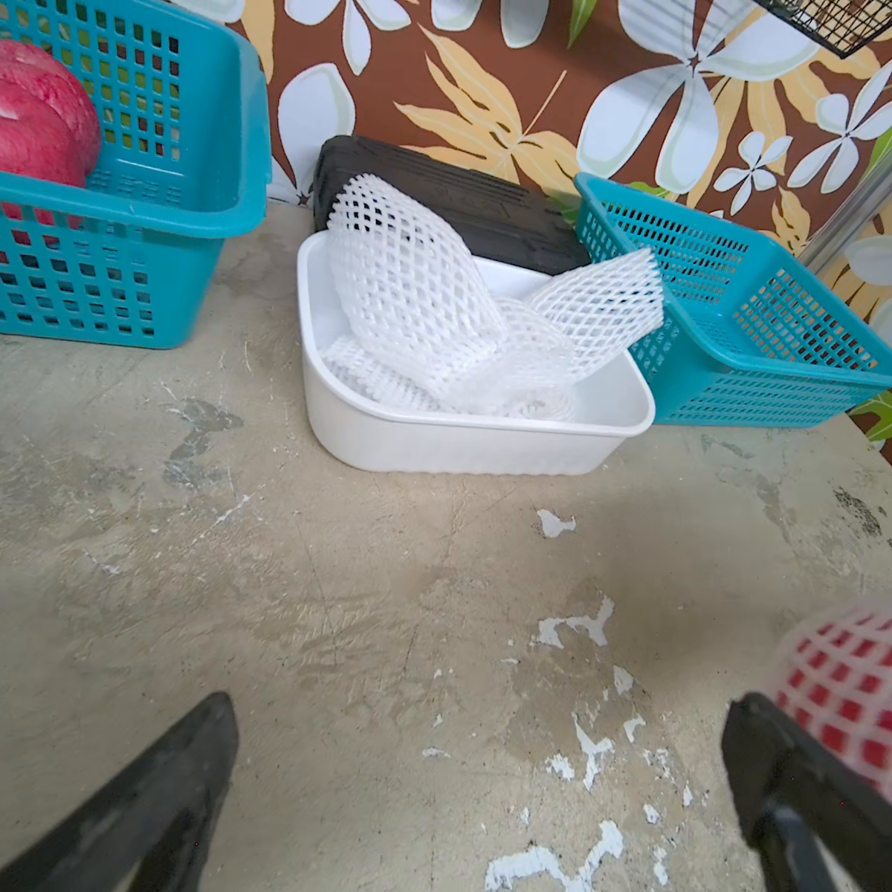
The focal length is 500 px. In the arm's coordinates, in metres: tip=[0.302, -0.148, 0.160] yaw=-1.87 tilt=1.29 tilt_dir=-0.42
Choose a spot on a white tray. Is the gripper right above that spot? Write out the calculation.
White tray: at (377, 438)
Where the gripper would land: (332, 858)
Error right in the picture ≈ -0.021 m (as if seen from straight overhead; perspective puts the point's pixel right of the landing spot)
Error up in the picture ≈ 0.162 m
Picture right, in the arm's axes = (cos(yaw), sin(yaw)) = (cos(-1.87), sin(-1.87)) = (-0.295, -0.956)
Picture up, in the arm's axes = (-sin(yaw), cos(yaw)) = (0.956, -0.295)
Move = error right × picture right + error up × picture up = -0.021 × (-0.295, -0.956) + 0.162 × (0.956, -0.295) = (0.161, -0.028) m
Goal = tip + move = (0.302, -0.148) + (0.161, -0.028) = (0.463, -0.176) m
Distance to move = √(0.161² + (-0.028)²) = 0.163 m
Lined up (within 0.02 m)? 0.163 ≥ 0.02, so no
